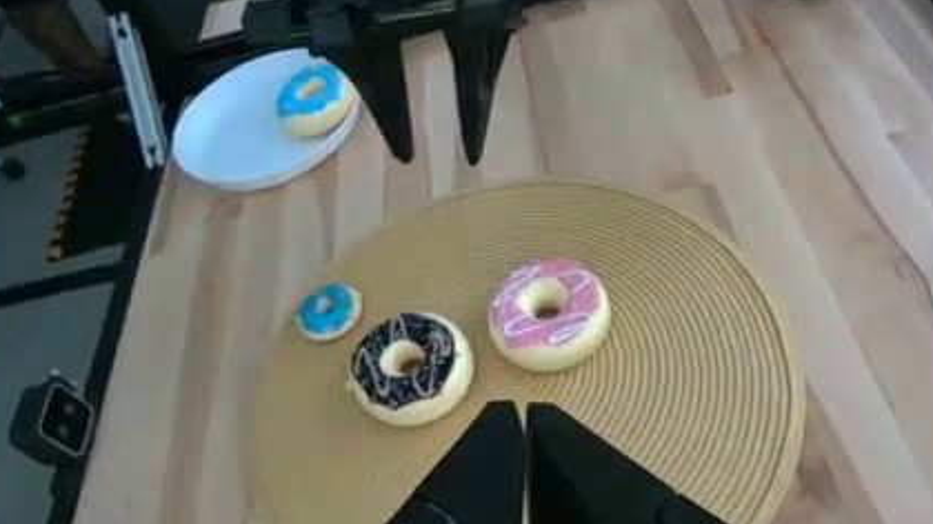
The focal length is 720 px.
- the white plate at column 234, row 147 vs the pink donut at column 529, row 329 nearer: The pink donut
